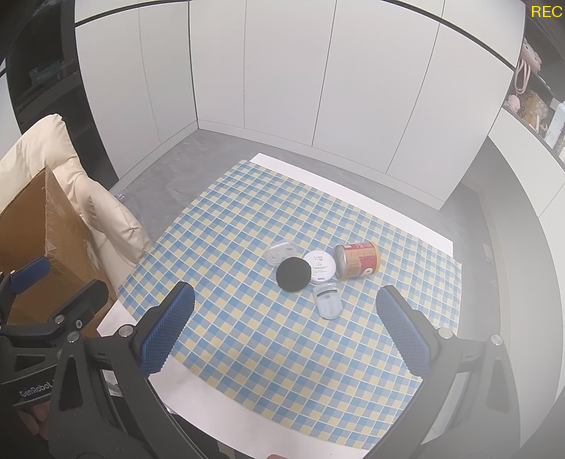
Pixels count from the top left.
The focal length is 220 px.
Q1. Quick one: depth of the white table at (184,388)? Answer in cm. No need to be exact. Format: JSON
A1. {"value_cm": 21}

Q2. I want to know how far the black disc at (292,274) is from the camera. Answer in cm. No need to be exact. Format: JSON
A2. {"value_cm": 32}

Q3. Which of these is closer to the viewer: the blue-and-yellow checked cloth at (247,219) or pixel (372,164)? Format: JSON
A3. {"value": "blue-and-yellow checked cloth at (247,219)"}

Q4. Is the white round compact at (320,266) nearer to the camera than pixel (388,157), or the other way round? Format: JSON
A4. {"value": "white round compact at (320,266)"}

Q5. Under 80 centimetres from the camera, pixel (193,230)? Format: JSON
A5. {"value": true}

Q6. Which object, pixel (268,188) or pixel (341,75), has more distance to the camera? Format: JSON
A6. {"value": "pixel (341,75)"}

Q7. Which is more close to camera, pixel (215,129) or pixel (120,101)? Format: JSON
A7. {"value": "pixel (120,101)"}

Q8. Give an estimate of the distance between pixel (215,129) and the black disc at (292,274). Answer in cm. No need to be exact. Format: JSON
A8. {"value_cm": 140}

